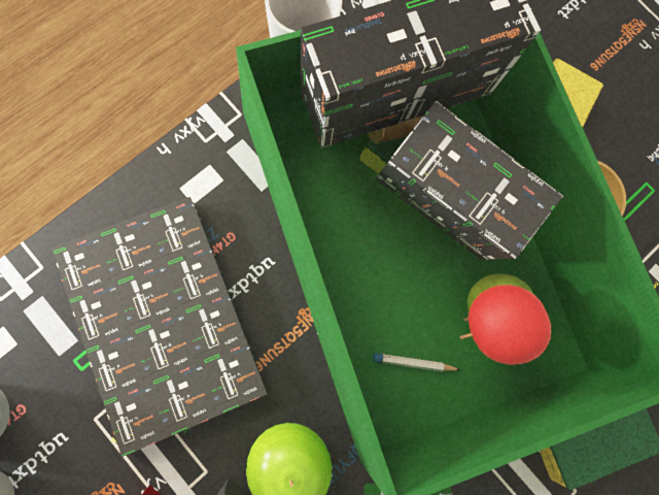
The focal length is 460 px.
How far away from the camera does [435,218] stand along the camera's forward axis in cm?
43.7

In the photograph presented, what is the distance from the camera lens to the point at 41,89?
1.273 metres

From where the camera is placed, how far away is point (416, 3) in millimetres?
360

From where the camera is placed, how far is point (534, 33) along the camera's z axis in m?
0.364

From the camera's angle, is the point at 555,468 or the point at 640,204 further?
the point at 640,204

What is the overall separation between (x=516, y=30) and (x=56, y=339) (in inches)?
19.12

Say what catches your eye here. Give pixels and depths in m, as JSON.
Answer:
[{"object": "pencil", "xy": [412, 363], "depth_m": 0.468}, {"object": "box", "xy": [407, 61], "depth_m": 0.350}, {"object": "book", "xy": [158, 325], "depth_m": 0.430}]

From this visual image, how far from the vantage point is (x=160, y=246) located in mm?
443

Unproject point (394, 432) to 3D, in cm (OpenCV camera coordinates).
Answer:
(6.3, 18.2, 46.2)

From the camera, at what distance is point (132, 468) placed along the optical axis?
427 millimetres

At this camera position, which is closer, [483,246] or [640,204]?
[483,246]

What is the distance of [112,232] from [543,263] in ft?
1.463

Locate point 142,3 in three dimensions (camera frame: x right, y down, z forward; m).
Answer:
(-0.562, -0.730, 1.357)

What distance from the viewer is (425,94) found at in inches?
15.75

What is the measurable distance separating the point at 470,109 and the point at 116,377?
1.519ft

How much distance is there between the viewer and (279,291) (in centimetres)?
47.4

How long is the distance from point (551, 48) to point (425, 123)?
28.8cm

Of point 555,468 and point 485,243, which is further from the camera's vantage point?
point 555,468
